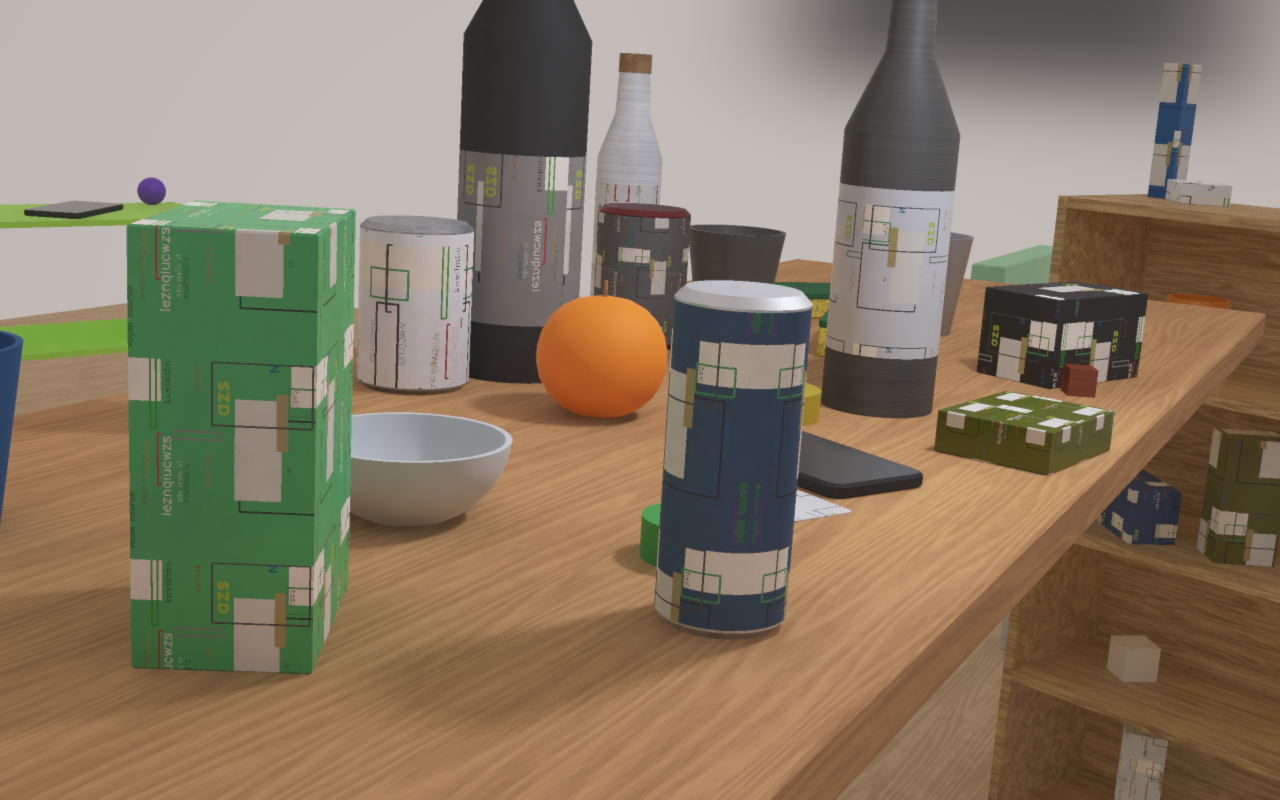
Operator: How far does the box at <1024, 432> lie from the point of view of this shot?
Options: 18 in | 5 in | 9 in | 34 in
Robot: 34 in
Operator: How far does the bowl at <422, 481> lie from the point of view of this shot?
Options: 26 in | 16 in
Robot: 26 in
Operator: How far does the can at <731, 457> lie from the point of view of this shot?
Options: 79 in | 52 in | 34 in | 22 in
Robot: 22 in
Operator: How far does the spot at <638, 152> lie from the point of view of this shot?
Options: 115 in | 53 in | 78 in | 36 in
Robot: 53 in
